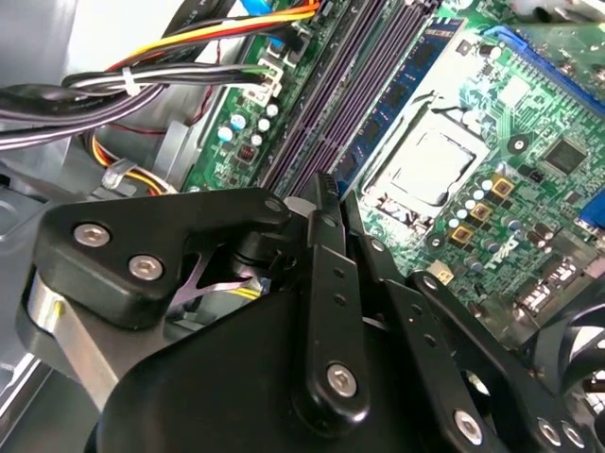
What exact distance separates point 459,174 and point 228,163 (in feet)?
0.44

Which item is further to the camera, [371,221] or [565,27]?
[371,221]

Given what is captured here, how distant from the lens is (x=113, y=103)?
0.15 metres

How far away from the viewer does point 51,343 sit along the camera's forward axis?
80 mm

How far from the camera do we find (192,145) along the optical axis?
21.5 centimetres

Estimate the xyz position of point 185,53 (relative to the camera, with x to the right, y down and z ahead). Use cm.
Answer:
(-4.4, -6.5, 14.3)

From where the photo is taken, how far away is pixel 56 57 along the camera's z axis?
0.662 feet

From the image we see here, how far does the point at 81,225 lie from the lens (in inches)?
2.95

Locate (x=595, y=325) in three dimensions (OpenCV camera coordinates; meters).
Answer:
(0.154, 0.053, 0.194)

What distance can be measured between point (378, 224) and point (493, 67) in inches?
4.15

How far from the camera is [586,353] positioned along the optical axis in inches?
7.58

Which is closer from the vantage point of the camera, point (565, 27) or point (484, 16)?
point (565, 27)

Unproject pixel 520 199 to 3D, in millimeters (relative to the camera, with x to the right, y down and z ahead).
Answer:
(135, -15, 229)

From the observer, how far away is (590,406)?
0.19 meters

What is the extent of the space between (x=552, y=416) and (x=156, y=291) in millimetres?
93

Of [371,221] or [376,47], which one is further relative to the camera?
[371,221]

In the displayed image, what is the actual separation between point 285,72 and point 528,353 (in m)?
0.21

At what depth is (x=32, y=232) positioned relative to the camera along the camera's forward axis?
0.485 feet

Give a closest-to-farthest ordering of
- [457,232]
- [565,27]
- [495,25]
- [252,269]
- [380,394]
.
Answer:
1. [380,394]
2. [252,269]
3. [565,27]
4. [495,25]
5. [457,232]

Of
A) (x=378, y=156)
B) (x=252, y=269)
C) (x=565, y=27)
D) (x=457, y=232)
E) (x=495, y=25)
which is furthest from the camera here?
(x=457, y=232)

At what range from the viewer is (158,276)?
0.07 meters

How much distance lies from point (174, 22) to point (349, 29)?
7.9cm

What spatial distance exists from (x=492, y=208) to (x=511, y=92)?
0.226ft
